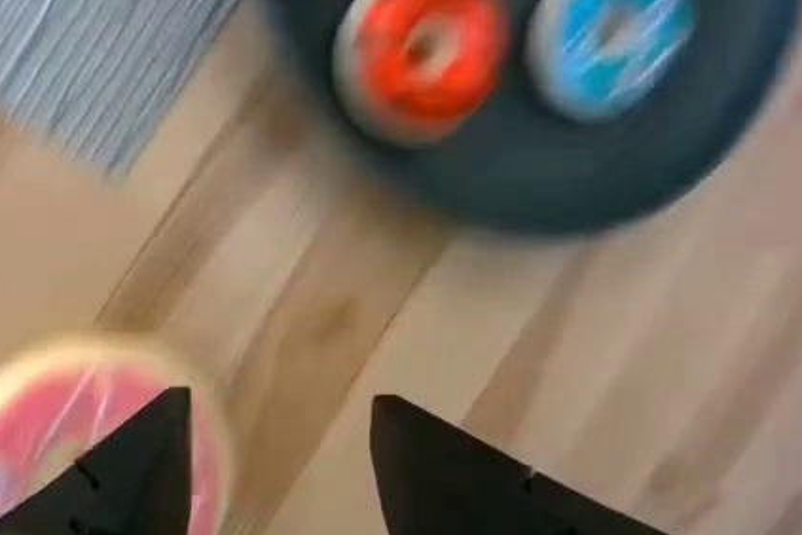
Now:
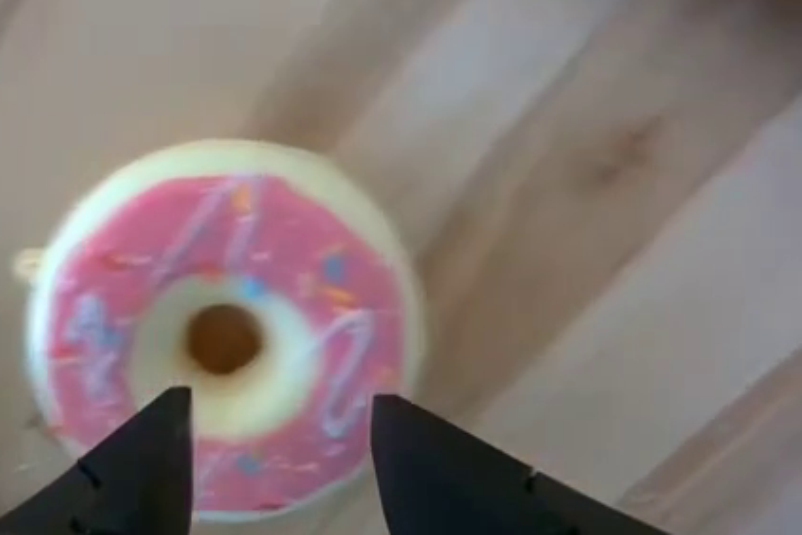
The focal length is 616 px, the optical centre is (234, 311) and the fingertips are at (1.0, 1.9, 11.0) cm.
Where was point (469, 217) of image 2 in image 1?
[249, 372]
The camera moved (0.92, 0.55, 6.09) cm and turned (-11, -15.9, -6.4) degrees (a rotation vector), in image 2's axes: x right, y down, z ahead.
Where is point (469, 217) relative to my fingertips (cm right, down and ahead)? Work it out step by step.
Match in image 1: (249, 372)
Lens distortion: small
Corrected for the turn = (249, 372) rotated by (11, 15.9, 6.4) degrees = (425, 264)
Shift in y = 264 - 217 = 47 px
Pixels from centre = 264 - 311 = -47 px
Depth = (focal length × move down - pixels from centre × move ahead) / shift = (616 × 0.55 - (-47) × 6.09) / 47 = (338.8 - (-286.23)) / 47 = 625.03 / 47 = 13.3 cm
Right of the camera = (x - centre x) × depth / focal length = (469 - 234) × 13.3 / 616 = 5.1 cm
Down from the camera = (y - centre y) × depth / focal length = (217 - 311) × 13.3 / 616 = -2.0 cm
From the fingertips = (right, down, depth) - fingertips = (5.1, -2.0, 13.3) - (1.0, 1.9, 11.0) = (4.1, -3.9, 2.3) cm
Between the fingers? no
